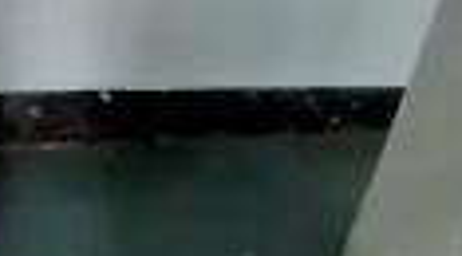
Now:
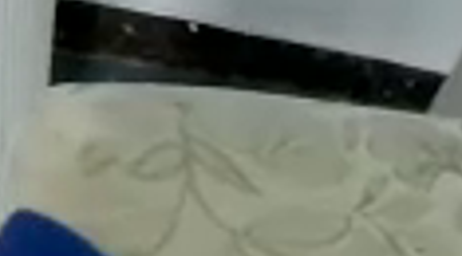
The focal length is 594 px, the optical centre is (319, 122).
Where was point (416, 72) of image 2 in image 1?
[366, 92]
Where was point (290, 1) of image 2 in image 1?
[206, 47]
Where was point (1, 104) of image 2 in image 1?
out of view
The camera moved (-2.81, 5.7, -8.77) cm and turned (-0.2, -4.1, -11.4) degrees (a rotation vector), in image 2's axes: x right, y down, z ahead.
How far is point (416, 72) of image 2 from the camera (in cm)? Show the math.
In image 1: (366, 92)
Lens distortion: small
Corrected for the turn = (366, 92) rotated by (0.2, 4.1, 11.4) degrees = (414, 104)
Disparity in y = 104 - 72 = 32 px
Pixels from centre = 104 - 122 = -18 px
Depth = (focal length * move down - pixels from centre * move ahead) / disparity = (594 * 5.7 - (-18) * (-8.77)) / 32 = (3385.8 - 157.86) / 32 = 3227.94 / 32 = 100.9 cm
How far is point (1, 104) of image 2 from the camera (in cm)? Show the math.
In image 1: out of view, so can't triangulate
Depth ≈ 46.0 cm
